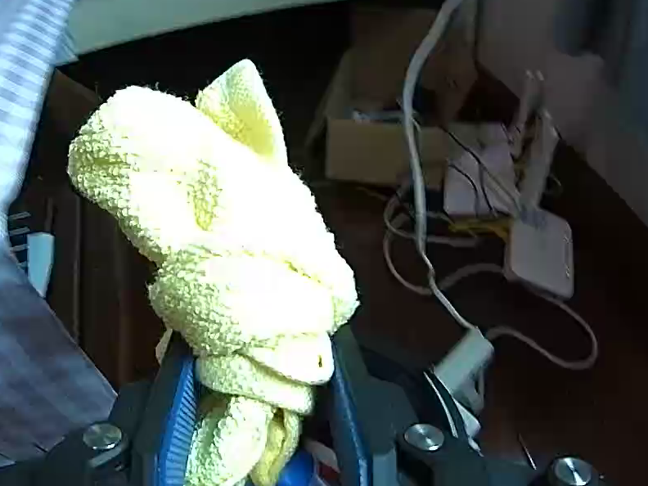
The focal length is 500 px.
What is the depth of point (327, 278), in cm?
10.5
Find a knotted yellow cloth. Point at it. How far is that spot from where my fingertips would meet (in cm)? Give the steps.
Where the fingertips would meet: pixel (260, 351), depth ≈ 12.9 cm
Knotted yellow cloth: pixel (200, 185), depth ≈ 11.3 cm
Forward = object depth − fingertip depth = 11.3 − 12.9 = -1.6 cm
Right of the fingertips ≈ -1.4 cm
Down from the fingertips ≈ -4.3 cm
Total distance = √(forward² + right² + down²) = √((-1.6)² + (-1.4)² + (-4.3)²) = 4.8 cm
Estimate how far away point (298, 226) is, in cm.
11.1
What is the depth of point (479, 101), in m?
0.95
